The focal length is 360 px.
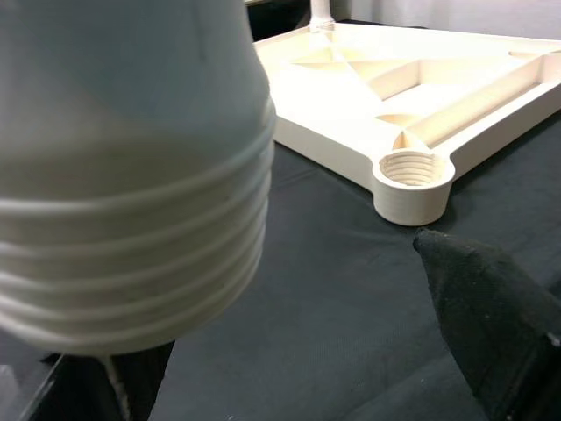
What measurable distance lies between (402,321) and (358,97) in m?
0.278

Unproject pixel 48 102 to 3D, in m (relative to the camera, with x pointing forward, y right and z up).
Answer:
(0.046, -0.031, 0.014)

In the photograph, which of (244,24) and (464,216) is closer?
(244,24)

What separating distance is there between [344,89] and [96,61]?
42.5 centimetres

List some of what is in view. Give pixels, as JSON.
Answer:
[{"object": "thread", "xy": [132, 264]}]

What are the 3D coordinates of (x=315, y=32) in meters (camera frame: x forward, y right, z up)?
(0.672, 0.058, 0.338)

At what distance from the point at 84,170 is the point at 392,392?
179 millimetres

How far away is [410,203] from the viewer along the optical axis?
0.248 meters

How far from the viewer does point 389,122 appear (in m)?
0.339

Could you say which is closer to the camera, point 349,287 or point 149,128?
point 149,128

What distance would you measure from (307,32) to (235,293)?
27.80 inches

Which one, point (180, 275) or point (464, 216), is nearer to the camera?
point (180, 275)

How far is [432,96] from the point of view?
424 millimetres

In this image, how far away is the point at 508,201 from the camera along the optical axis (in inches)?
10.54

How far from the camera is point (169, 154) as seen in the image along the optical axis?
53mm

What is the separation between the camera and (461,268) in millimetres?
79

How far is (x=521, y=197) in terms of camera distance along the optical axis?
0.269m

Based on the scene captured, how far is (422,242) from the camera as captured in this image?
9.9cm
